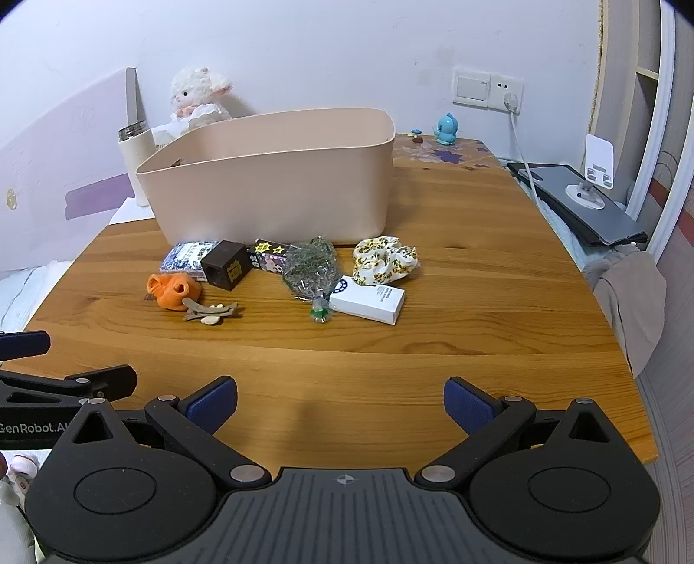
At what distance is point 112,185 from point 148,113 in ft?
0.720

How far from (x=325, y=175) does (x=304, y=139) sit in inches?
7.97

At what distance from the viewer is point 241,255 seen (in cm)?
31.2

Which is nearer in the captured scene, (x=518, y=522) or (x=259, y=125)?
(x=518, y=522)

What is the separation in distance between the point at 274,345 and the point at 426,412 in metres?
0.132

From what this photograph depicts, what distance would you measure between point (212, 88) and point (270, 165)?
1.594 feet

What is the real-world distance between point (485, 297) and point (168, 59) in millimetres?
865

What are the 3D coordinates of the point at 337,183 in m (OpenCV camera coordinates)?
(-0.009, -0.114, 0.286)

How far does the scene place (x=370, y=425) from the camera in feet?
0.687

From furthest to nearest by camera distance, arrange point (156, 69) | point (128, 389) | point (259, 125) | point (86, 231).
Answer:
point (86, 231) → point (156, 69) → point (259, 125) → point (128, 389)

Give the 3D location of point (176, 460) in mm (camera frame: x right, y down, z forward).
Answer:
(-36, 33, 56)

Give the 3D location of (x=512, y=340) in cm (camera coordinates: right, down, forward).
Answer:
(14.2, 3.0, 25.2)

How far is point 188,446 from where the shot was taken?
64mm

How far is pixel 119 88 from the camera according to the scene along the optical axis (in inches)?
20.78

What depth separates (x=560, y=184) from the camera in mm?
566

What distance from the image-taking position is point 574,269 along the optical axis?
315mm

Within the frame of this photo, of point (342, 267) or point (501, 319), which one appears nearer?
point (501, 319)

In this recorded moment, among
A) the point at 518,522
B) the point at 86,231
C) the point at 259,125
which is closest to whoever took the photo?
the point at 518,522

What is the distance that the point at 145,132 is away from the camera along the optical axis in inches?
16.11

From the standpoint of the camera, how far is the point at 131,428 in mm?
75

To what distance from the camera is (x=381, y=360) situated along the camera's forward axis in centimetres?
24.8

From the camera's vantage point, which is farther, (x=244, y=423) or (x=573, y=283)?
(x=573, y=283)

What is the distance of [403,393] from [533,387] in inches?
4.19
